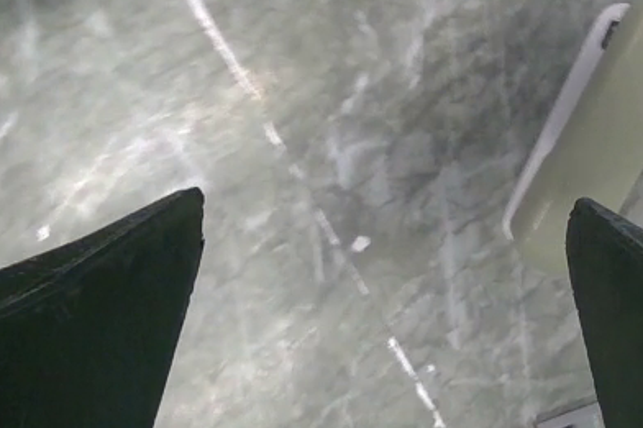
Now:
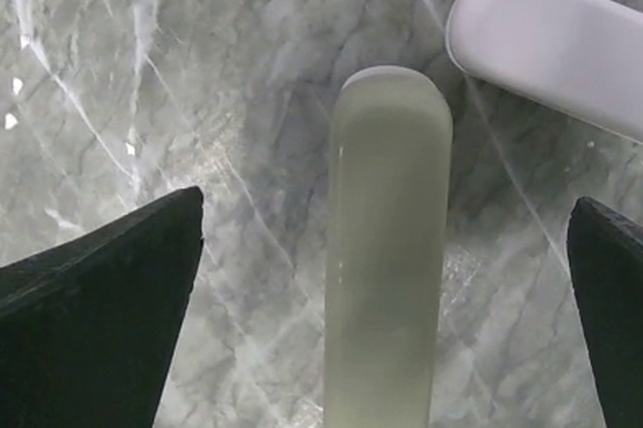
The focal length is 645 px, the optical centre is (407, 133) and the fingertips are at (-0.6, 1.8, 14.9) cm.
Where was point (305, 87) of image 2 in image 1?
[573, 2]
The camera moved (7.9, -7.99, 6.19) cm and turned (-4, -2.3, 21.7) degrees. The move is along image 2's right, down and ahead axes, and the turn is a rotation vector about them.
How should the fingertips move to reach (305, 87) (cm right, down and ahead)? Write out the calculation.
In image 1: (573, 2)
Lens distortion: small
Corrected for the turn = (573, 2) rotated by (4, 2.3, -21.7) degrees = (533, -105)
Disparity in x = 533 - 305 = 228 px
Pixels from centre = 533 - 407 = 126 px
Depth = (focal length × move right - pixels from centre × move ahead) / disparity = (645 × 7.9 - 126 × 6.19) / 228 = (5095.5 - 779.94) / 228 = 4315.56 / 228 = 18.9 cm
Right of the camera = (x - centre x) × depth / focal length = (305 - 407) × 18.9 / 645 = -3.0 cm
Down from the camera = (y - centre y) × depth / focal length = (87 - 133) × 18.9 / 645 = -1.3 cm
From the fingertips = (right, down, depth) - fingertips = (-3.0, -1.3, 18.9) - (-0.6, 1.8, 14.9) = (-2.4, -3.1, 4.0) cm
Between the fingers? no
